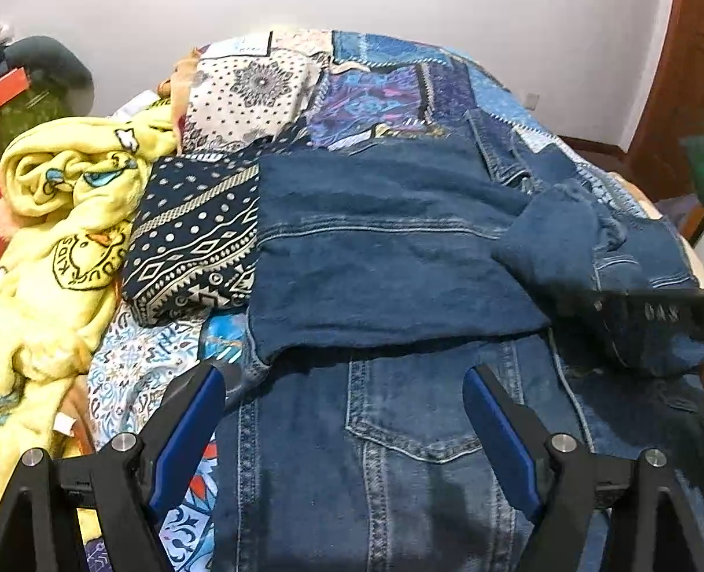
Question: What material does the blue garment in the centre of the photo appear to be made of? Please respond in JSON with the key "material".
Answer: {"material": "denim"}

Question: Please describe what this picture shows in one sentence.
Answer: The picture shows a gripper positioned before blue clothing and a dark patterned cloth laid on a colourful patterned cover, with a fuzzy yellow fabric item on the left.

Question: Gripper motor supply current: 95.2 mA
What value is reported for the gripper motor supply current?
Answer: The reported gripper motor supply current is 95.2 mA.

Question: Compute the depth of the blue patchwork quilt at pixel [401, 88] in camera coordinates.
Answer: 533 millimetres

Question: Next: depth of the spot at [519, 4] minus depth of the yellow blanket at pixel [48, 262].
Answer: 830 millimetres

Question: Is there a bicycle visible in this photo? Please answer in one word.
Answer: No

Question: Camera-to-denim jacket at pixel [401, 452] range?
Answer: 181 millimetres

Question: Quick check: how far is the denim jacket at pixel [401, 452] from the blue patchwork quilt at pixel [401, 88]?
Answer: 555 millimetres

